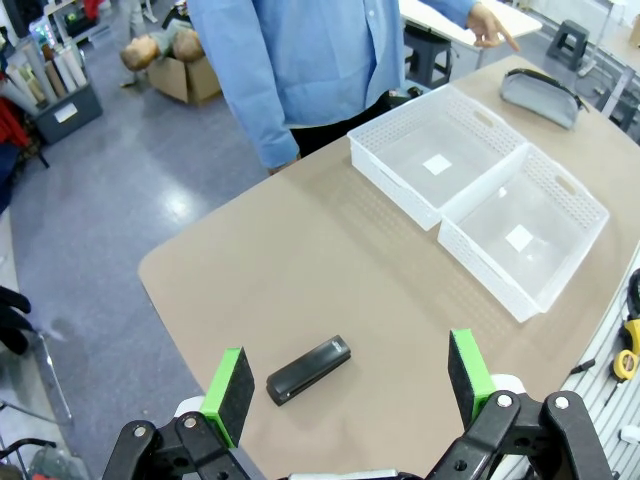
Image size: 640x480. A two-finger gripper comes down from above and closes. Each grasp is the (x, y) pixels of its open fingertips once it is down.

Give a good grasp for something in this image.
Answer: [[295, 355], [319, 388]]

